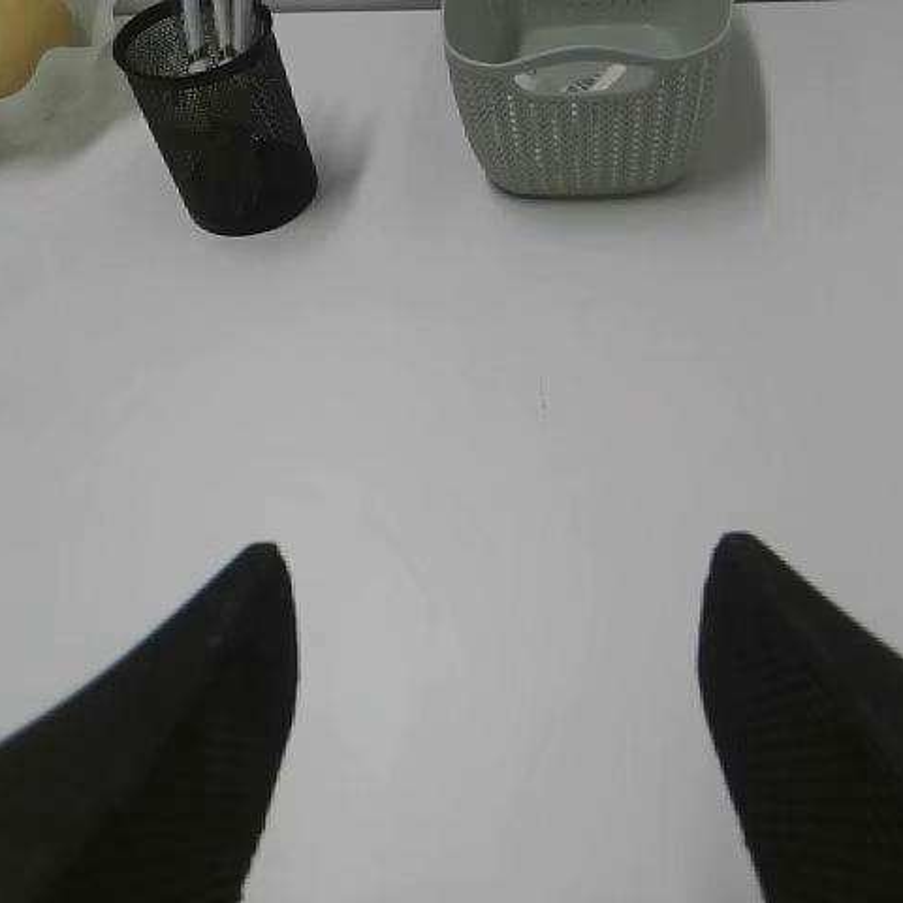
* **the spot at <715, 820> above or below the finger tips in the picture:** below
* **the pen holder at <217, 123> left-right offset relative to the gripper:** left by 5.3 inches
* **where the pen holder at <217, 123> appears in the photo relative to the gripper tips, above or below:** above
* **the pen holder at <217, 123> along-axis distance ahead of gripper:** 15.2 inches
